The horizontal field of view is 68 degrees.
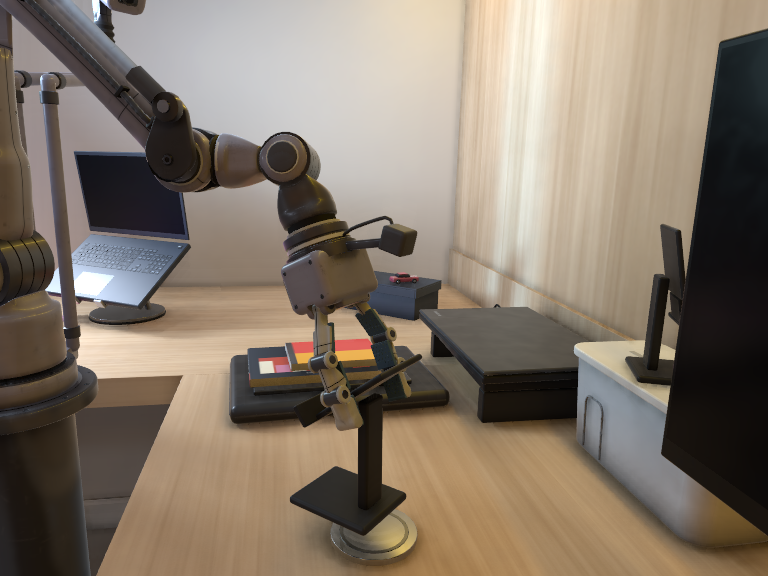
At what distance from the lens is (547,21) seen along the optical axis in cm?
117.5

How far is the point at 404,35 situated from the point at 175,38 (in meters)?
0.64

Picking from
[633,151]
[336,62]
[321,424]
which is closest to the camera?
[321,424]

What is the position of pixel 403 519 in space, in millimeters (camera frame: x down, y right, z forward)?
(247, 21, 607)

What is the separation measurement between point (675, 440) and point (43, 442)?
0.64 metres

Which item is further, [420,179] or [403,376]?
[420,179]

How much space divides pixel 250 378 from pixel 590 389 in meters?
0.49

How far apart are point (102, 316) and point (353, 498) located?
0.99 meters

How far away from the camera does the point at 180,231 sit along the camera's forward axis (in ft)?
4.37

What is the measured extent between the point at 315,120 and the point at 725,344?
142.5 cm

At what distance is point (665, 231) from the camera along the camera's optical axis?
0.65 m

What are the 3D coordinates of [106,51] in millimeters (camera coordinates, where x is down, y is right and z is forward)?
(-202, -237, 485)

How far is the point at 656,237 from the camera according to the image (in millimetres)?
847

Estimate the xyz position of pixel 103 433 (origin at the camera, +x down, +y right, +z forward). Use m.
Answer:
(0.450, -0.867, 1.756)

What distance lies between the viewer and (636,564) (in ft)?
1.83

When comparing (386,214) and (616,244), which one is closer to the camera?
(616,244)

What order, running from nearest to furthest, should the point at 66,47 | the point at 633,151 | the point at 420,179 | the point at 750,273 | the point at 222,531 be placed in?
1. the point at 750,273
2. the point at 66,47
3. the point at 222,531
4. the point at 633,151
5. the point at 420,179

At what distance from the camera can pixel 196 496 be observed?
65.1cm

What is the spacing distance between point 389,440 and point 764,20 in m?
0.69

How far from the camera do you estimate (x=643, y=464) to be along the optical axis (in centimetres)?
64.7

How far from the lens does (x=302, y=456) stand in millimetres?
745

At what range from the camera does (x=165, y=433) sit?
0.80 meters

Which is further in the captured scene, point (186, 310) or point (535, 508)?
point (186, 310)
